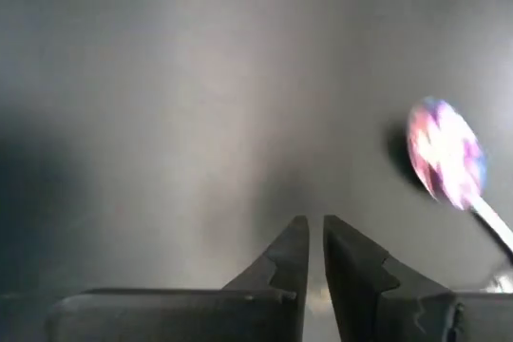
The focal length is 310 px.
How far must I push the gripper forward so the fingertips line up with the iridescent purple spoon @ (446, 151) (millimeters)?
Around 67 millimeters

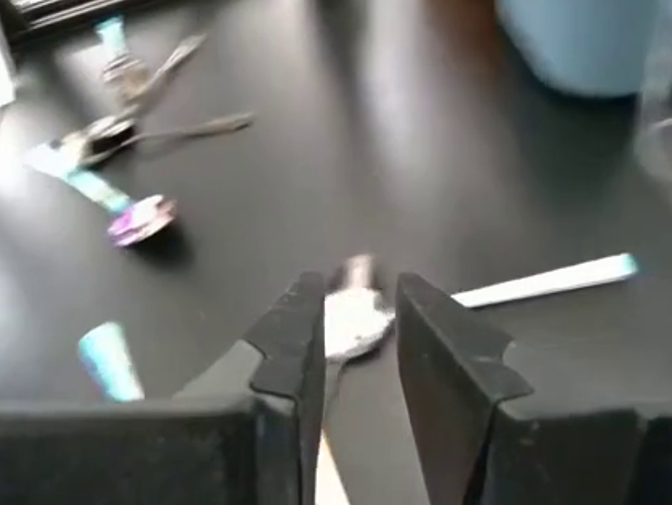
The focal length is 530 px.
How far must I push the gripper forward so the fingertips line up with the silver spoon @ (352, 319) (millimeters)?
Around 149 millimeters

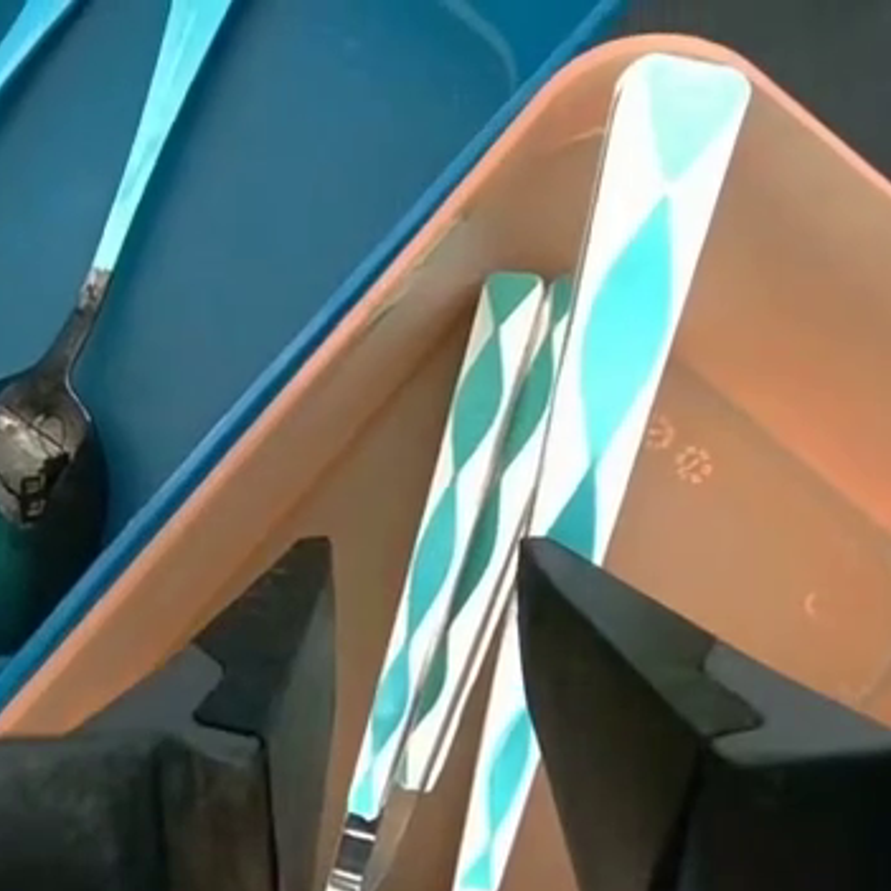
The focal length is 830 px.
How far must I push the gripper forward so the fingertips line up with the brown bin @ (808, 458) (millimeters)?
Around 56 millimeters

